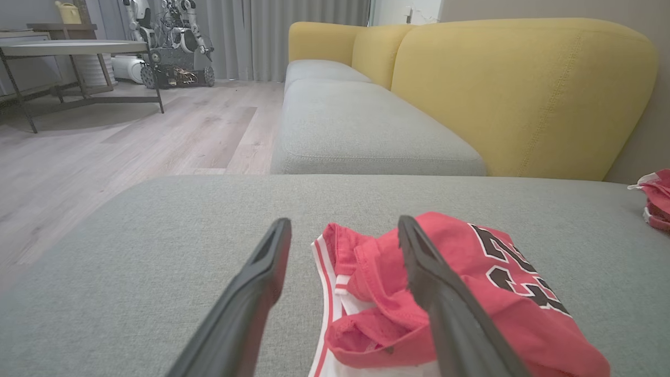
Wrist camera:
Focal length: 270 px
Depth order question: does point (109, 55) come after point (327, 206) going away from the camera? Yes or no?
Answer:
yes
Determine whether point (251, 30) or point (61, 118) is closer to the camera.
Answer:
point (61, 118)
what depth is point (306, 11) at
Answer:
3.27 metres
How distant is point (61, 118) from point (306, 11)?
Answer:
2.65 metres
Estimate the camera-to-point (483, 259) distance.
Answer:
0.23 metres
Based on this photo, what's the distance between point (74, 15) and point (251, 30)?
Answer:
1.65 metres
